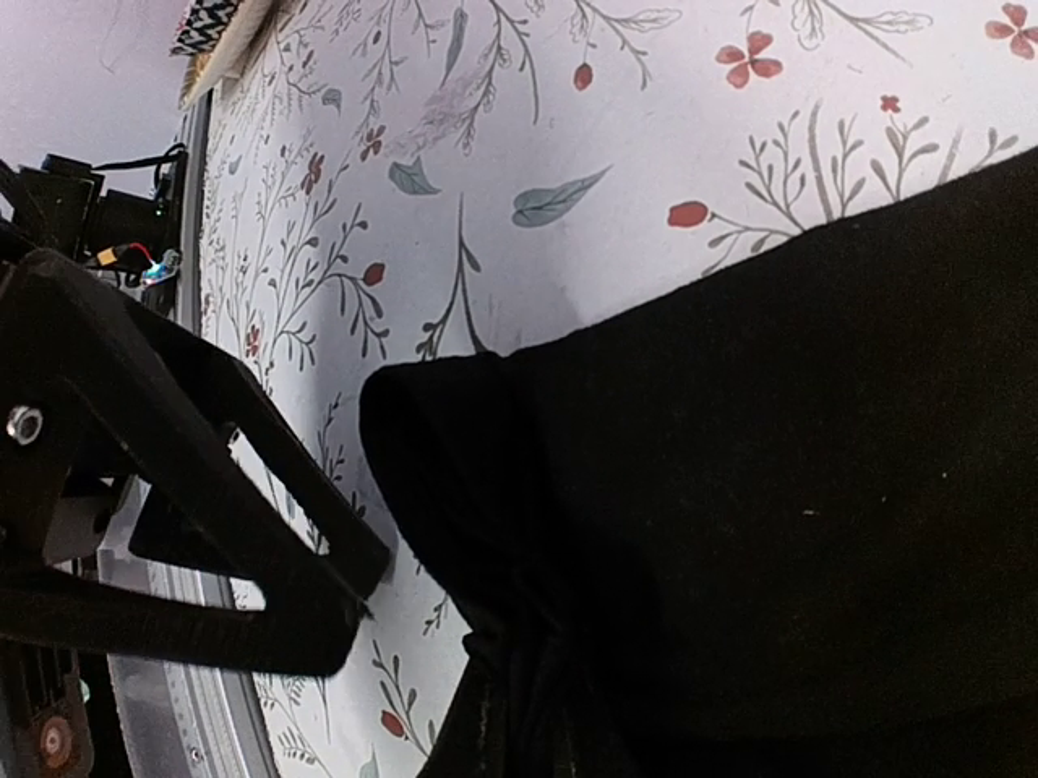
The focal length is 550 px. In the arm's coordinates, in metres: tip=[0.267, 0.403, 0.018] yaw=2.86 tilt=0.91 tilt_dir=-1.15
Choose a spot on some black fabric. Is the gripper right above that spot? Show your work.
Black fabric: at (725, 527)
Where the gripper would land: (557, 656)
Offset right in the image ≈ 0.035 m
Offset up in the image ≈ 0.026 m
Image right, in the arm's axes = (cos(yaw), sin(yaw)) = (cos(2.86), sin(2.86)) = (-0.961, 0.278)
Image up, in the arm's axes = (-sin(yaw), cos(yaw)) = (-0.278, -0.961)
Move = offset right × image right + offset up × image up = 0.035 × (-0.961, 0.278) + 0.026 × (-0.278, -0.961) = (-0.041, -0.015) m
New position = tip + move = (0.267, 0.403) + (-0.041, -0.015) = (0.226, 0.388) m
Length of the move = √((-0.041)² + (-0.015)²) = 0.044 m
Lined up (within 0.02 m)? 0.044 ≥ 0.02, so no
